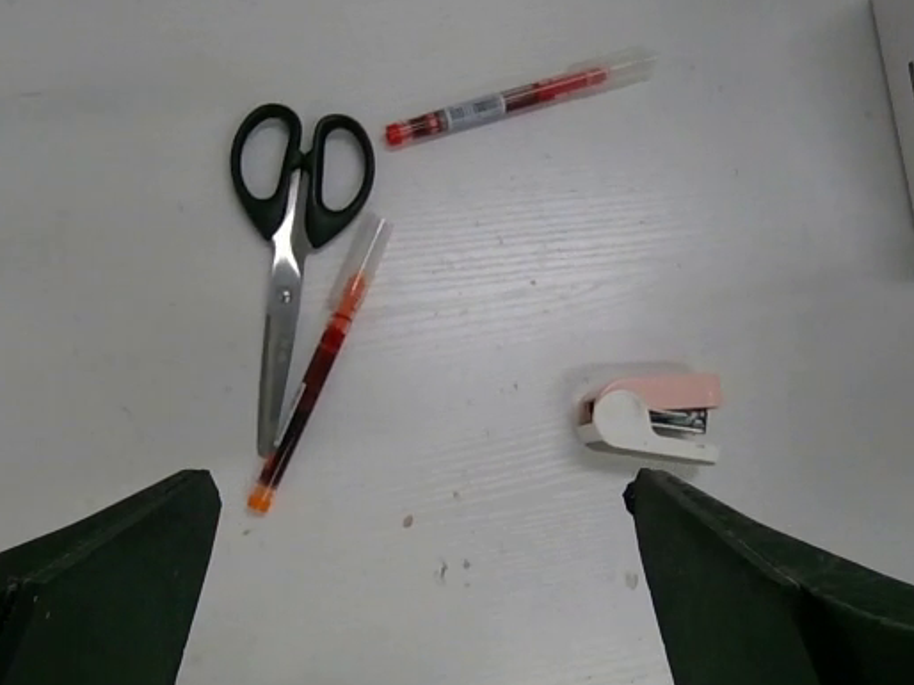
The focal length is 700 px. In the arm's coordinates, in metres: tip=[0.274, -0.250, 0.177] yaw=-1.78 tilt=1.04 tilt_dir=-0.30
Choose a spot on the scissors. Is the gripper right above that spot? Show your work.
Scissors: pixel (294, 219)
Going straight down, the gripper lands at: (382, 497)
Offset right in the image: about -0.041 m
Offset up in the image: about 0.123 m
Image right, in the arm's axes = (cos(yaw), sin(yaw)) = (cos(-1.78), sin(-1.78)) = (-0.208, -0.978)
Image up, in the arm's axes = (-sin(yaw), cos(yaw)) = (0.978, -0.208)
Move = offset right * image right + offset up * image up = -0.041 * (-0.208, -0.978) + 0.123 * (0.978, -0.208) = (0.129, 0.015) m
Goal = tip + move = (0.274, -0.250) + (0.129, 0.015) = (0.403, -0.235) m
Length of the move = sqrt(0.129^2 + 0.015^2) = 0.130 m
Lined up (within 0.02 m)? 0.130 >= 0.02, so no
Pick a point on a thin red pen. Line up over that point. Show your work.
Thin red pen: pixel (368, 246)
Going straight down, the gripper lands at: (382, 497)
Offset right in the image: about -0.008 m
Offset up in the image: about 0.114 m
Image right, in the arm's axes = (cos(yaw), sin(yaw)) = (cos(-1.78), sin(-1.78)) = (-0.208, -0.978)
Image up, in the arm's axes = (-sin(yaw), cos(yaw)) = (0.978, -0.208)
Move = offset right * image right + offset up * image up = -0.008 * (-0.208, -0.978) + 0.114 * (0.978, -0.208) = (0.113, -0.016) m
Goal = tip + move = (0.274, -0.250) + (0.113, -0.016) = (0.387, -0.266) m
Length of the move = sqrt(0.113^2 + (-0.016)^2) = 0.114 m
Lined up before the move (within 0.02 m)? 0.114 >= 0.02, so no
